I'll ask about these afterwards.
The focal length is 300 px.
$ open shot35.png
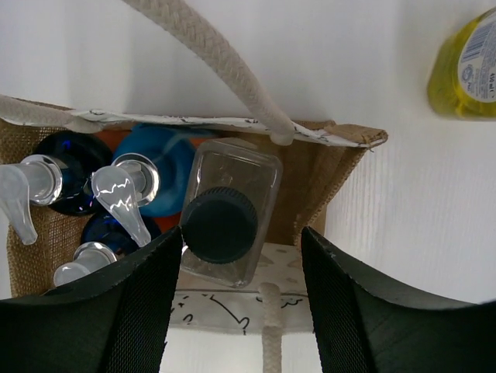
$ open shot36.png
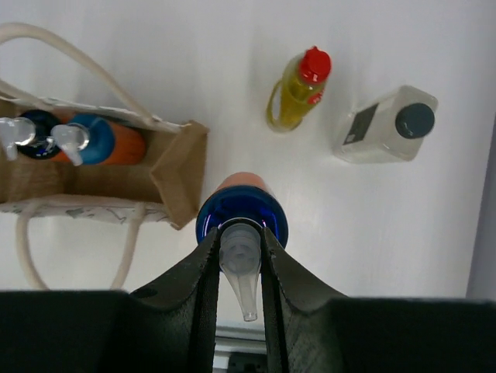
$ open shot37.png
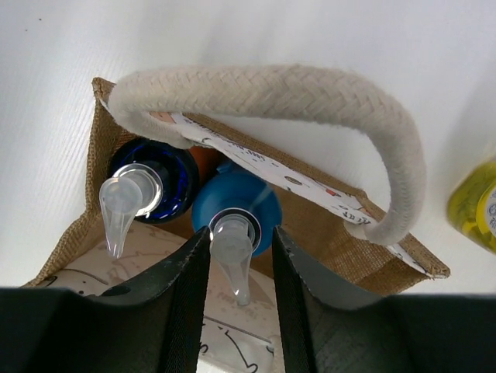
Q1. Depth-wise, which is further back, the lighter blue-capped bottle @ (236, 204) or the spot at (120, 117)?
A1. lighter blue-capped bottle @ (236, 204)

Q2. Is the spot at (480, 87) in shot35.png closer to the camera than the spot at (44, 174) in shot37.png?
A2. Yes.

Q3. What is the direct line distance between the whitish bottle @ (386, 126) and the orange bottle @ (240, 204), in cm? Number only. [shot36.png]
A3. 22.5

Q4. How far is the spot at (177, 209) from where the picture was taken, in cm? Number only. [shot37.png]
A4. 17.9

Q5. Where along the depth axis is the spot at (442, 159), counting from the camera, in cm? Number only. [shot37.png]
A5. 30.8

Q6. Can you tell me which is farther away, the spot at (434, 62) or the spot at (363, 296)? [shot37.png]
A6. spot at (434, 62)

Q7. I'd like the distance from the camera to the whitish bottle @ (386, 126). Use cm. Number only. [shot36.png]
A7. 32.2

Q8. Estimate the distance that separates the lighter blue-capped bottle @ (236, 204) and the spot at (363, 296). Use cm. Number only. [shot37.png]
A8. 10.1

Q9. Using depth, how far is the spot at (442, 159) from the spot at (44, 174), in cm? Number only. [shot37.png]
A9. 41.7

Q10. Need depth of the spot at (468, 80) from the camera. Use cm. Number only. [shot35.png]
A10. 22.8

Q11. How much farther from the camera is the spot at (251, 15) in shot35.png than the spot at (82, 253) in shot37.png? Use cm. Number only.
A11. 7.8

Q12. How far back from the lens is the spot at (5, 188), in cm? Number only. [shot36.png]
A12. 33.3

